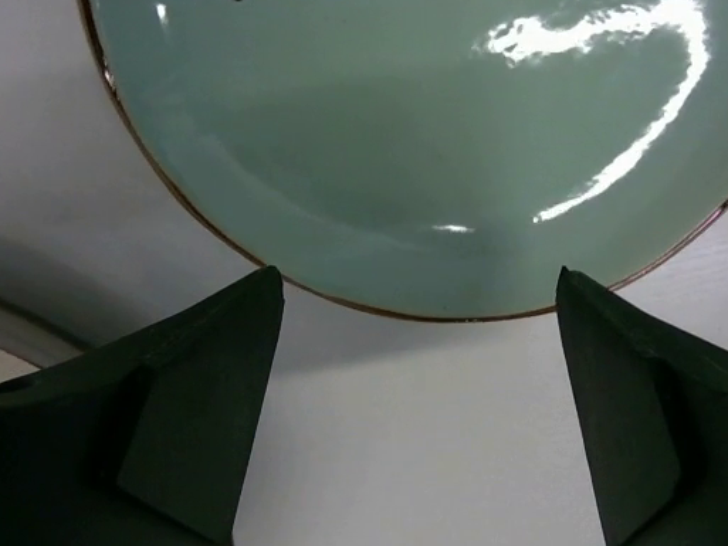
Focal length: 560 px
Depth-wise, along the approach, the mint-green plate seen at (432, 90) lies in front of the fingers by 5.2 cm.
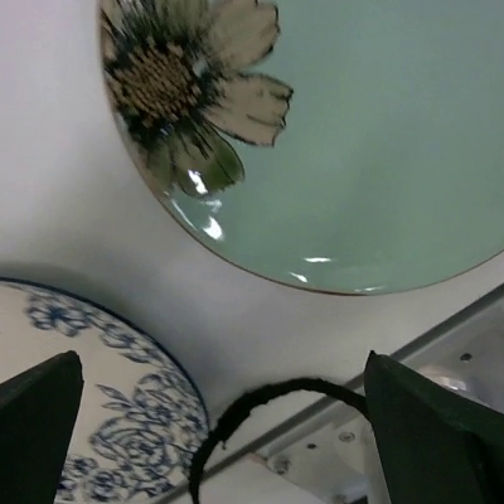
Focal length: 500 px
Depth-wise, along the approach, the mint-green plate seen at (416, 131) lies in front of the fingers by 10.6 cm.
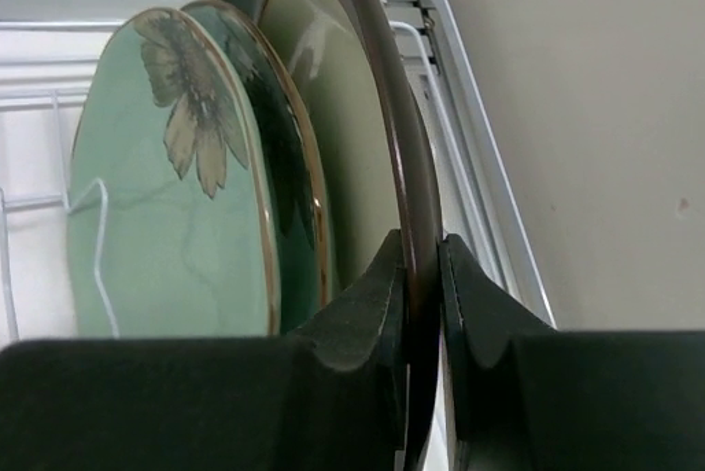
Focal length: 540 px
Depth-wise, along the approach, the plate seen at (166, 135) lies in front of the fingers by 7.7 cm.
